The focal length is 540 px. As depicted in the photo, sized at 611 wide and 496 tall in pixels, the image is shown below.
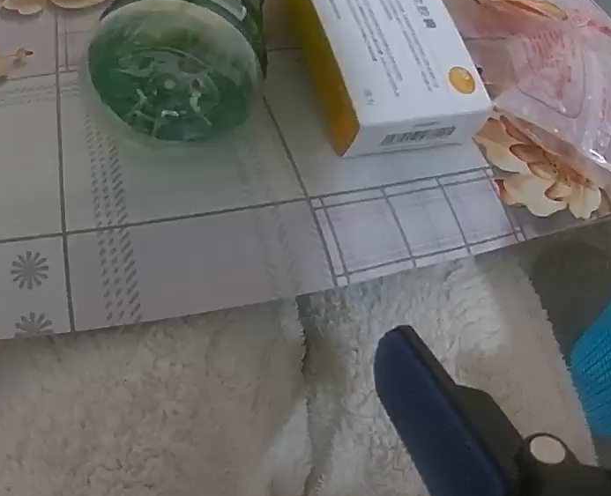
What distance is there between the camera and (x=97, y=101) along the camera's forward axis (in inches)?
8.68

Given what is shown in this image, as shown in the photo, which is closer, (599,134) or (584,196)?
(599,134)

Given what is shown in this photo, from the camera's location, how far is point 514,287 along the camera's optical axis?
0.237 m

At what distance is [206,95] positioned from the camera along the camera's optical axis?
186mm

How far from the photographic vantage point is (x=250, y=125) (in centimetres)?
23.1

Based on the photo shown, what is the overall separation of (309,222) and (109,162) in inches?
3.27

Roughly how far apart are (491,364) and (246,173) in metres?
0.130

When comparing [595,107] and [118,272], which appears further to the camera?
[595,107]

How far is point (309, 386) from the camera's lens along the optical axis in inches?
8.22

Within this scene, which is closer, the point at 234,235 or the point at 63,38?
the point at 234,235

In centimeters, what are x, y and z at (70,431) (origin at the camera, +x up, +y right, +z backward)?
(-6.2, -7.3, -15.9)

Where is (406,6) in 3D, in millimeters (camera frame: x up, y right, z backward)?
(106, 51, -229)

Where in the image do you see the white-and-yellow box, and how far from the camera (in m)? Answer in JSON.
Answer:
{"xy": [386, 41], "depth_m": 0.219}

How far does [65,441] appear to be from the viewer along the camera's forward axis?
0.157 metres

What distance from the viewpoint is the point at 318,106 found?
0.811ft

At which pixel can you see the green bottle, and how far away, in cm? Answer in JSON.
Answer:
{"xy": [183, 33], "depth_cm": 16.8}

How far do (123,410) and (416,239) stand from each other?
5.03 inches

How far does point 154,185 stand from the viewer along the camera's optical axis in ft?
0.666

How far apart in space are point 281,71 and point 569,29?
164 mm
